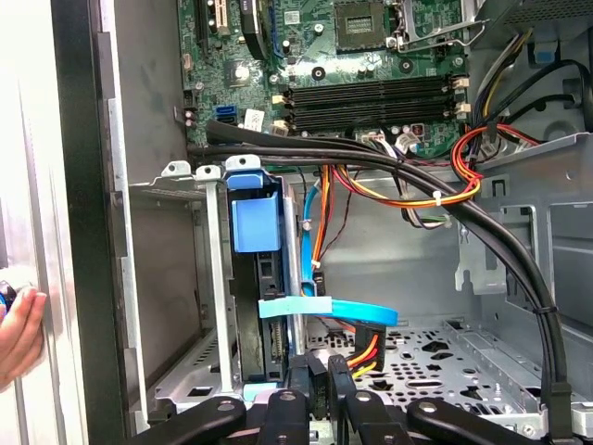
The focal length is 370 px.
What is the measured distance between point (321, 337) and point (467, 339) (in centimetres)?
12.0

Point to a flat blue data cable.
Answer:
[333, 310]

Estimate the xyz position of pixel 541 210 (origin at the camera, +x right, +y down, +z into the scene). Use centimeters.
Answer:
(14.8, -1.0, 22.0)

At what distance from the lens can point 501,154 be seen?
0.299 metres

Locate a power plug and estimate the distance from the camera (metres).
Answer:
(364, 349), 0.192 metres

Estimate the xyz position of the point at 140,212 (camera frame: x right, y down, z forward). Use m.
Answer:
(-0.101, -0.009, 0.236)

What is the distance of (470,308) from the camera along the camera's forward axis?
331 millimetres

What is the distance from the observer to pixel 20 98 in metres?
0.355

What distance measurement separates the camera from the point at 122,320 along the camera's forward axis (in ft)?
0.573

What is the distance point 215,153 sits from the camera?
10.47 inches

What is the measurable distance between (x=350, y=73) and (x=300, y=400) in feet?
0.917

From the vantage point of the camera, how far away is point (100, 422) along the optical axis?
17.2 centimetres

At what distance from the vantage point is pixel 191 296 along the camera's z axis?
315mm

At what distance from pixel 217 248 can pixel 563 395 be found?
0.176 meters

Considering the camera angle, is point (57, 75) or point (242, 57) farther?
point (242, 57)

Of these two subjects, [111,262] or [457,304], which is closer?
[111,262]

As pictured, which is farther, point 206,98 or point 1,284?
point 1,284

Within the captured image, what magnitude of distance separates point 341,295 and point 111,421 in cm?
21.3

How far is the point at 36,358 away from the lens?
352 millimetres
